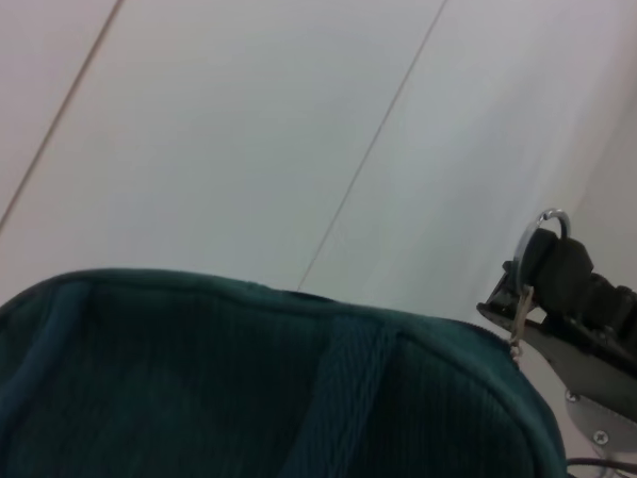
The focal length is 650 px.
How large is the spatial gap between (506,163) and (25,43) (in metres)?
0.84

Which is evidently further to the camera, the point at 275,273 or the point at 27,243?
the point at 275,273

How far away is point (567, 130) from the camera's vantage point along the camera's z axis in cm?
125.1

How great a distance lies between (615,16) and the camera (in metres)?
1.19

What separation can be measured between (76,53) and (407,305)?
0.69m

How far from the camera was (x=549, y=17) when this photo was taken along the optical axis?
0.96 m

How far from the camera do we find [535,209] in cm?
129.5

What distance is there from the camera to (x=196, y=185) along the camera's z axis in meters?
0.53

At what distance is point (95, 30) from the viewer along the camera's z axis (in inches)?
15.87

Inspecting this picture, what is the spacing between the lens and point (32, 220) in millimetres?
423

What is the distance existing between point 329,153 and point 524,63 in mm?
453

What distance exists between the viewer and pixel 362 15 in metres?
0.61

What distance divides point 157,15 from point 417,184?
1.565 feet

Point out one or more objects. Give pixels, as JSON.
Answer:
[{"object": "ring", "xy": [539, 243]}]

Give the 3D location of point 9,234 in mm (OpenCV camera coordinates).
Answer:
(-197, -3, 414)

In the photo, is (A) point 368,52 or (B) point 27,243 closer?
(B) point 27,243

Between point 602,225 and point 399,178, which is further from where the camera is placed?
point 602,225

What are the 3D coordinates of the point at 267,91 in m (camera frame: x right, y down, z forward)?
(-0.043, -0.125, 0.547)
